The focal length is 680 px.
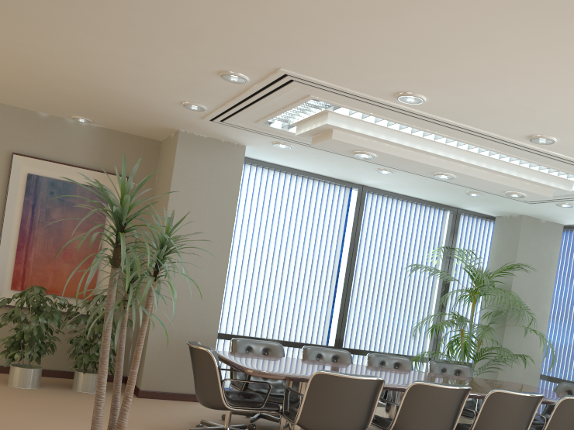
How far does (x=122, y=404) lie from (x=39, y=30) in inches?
116

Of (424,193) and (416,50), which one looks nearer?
(416,50)

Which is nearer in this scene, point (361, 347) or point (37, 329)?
point (37, 329)

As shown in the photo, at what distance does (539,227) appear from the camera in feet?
32.3

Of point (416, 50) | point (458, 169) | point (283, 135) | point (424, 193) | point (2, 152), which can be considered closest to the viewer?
point (416, 50)

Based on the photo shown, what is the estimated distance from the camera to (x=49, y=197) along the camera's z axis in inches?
323

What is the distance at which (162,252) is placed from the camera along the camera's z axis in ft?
12.8

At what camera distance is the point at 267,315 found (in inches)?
355

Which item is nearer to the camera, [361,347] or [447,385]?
[447,385]

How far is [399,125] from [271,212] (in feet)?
10.1

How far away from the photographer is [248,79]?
562cm

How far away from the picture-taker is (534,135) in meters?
5.77

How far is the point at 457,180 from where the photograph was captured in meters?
7.24

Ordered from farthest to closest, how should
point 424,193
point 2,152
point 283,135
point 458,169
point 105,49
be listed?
1. point 424,193
2. point 2,152
3. point 283,135
4. point 458,169
5. point 105,49

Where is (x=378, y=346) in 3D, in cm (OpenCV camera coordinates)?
(132, 189, 964)

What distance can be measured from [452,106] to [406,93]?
419 mm

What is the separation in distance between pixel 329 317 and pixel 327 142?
3.53m

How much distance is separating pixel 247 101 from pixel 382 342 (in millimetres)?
4749

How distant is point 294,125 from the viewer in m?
6.84

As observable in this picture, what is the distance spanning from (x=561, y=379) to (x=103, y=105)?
711 cm

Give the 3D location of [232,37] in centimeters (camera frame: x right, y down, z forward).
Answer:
(-36, -116, 477)

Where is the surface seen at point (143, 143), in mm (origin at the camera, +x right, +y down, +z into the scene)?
(-1744, -853, 8700)

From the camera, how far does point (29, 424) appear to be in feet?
18.7
